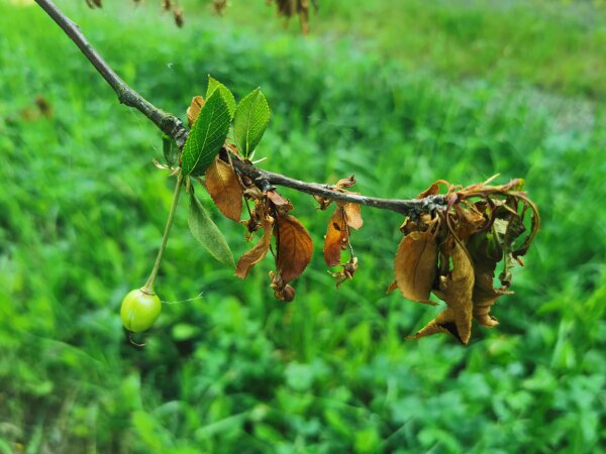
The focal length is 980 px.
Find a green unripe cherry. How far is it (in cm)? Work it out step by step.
Location: (139, 310)
Edges: (128, 330), (152, 291)
Size in the image = √((152 - 128)² + (330 - 291)²) = 46 px
True size ≈ 1.3 cm
Depth = focal length · true size / size in the image = 980 · 1.3 / 46 = 27.7 cm
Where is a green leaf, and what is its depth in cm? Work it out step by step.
Location: (206, 135)
Edges: (191, 174), (222, 95)
Size in the image = √((222 - 191)² + (174 - 95)²) = 85 px
True size ≈ 2.1 cm
Depth = focal length · true size / size in the image = 980 · 2.1 / 85 = 24.2 cm
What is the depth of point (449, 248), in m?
0.24
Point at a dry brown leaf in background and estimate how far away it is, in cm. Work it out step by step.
Location: (292, 247)
Edges: (290, 215), (294, 278)
Size in the image = √((294 - 290)² + (278 - 215)²) = 63 px
True size ≈ 1.7 cm
Depth = focal length · true size / size in the image = 980 · 1.7 / 63 = 26.4 cm
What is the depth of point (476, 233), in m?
0.24
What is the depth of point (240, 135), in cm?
26.2
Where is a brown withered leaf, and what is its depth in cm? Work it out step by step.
Location: (458, 296)
Edges: (456, 337), (460, 244)
Size in the image = √((460 - 456)² + (337 - 244)²) = 93 px
True size ≈ 2.3 cm
Depth = focal length · true size / size in the image = 980 · 2.3 / 93 = 24.2 cm
